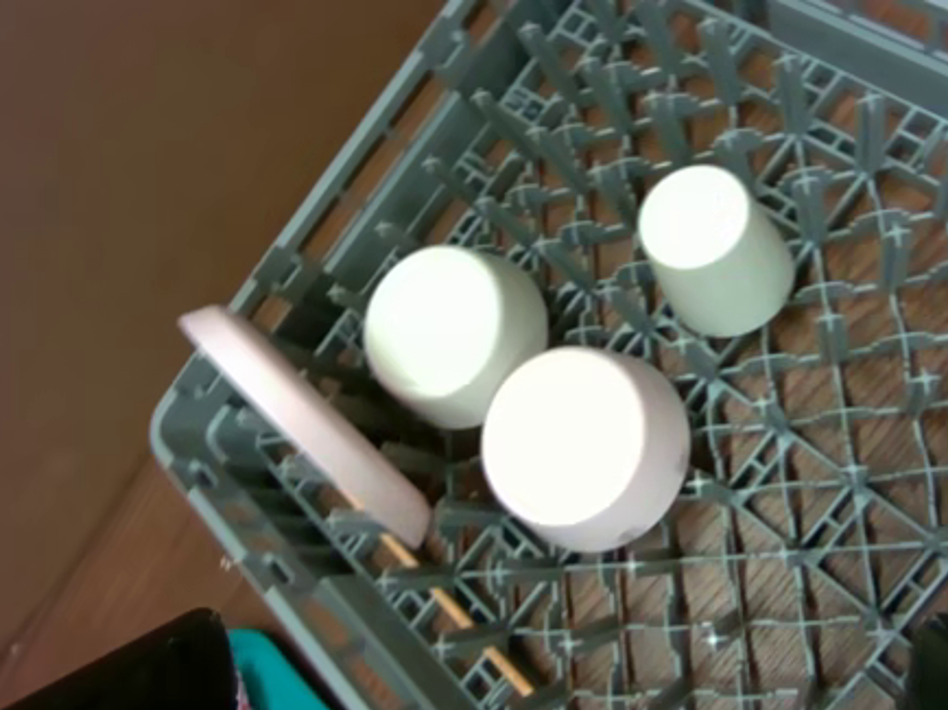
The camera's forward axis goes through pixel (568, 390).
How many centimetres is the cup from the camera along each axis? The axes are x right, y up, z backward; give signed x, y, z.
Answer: 7.3, 7.0, -34.7
